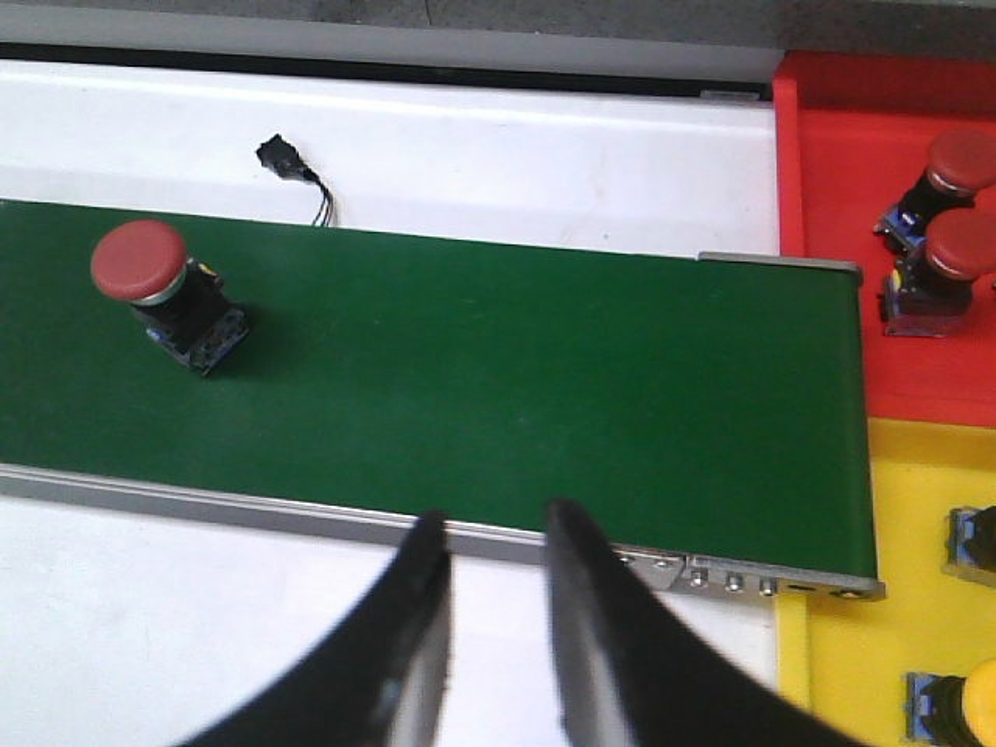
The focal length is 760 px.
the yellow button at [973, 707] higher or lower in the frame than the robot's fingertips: lower
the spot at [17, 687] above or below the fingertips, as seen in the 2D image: below
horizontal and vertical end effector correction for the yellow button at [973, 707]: right by 18 cm; down by 15 cm
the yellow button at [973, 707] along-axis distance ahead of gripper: 12 cm
